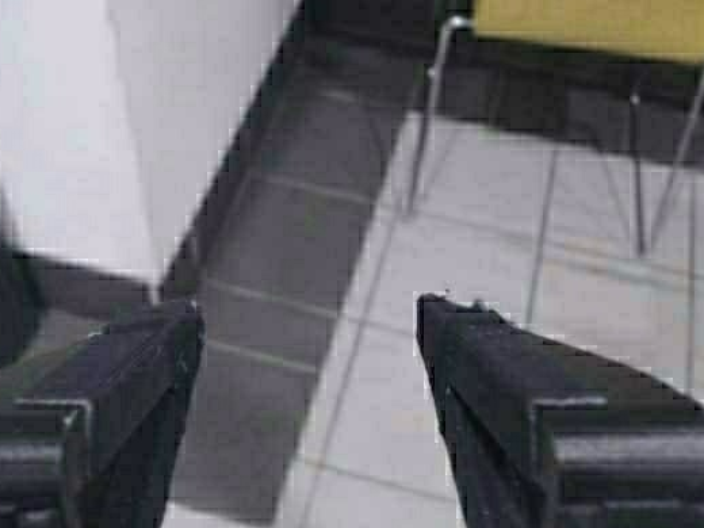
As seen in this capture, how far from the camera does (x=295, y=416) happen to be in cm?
145.7

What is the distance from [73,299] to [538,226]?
85.5 cm

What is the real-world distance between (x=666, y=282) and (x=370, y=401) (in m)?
0.59

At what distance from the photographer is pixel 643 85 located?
6.159 feet

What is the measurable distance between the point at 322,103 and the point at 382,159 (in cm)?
19.4

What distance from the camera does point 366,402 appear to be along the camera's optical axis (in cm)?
148.1

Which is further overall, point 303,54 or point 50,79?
point 303,54

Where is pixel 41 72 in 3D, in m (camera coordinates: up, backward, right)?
(0.230, -1.072, -0.372)

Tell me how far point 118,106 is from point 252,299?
558mm

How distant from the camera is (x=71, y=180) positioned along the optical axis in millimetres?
1232

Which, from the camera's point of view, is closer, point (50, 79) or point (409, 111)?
point (50, 79)

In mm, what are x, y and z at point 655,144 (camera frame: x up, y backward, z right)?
(241, -1827, 610)

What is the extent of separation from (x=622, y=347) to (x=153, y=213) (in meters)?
0.83

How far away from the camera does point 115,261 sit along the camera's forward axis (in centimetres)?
138.3

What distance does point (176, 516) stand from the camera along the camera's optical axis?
134.4cm

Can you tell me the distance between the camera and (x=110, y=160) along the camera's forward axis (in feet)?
3.85

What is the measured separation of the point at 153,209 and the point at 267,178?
47.4 cm

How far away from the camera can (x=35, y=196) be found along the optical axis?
1282 millimetres

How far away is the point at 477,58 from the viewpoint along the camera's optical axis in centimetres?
194.2

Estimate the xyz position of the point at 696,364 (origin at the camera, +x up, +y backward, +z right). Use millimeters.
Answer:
(-173, -1547, 589)
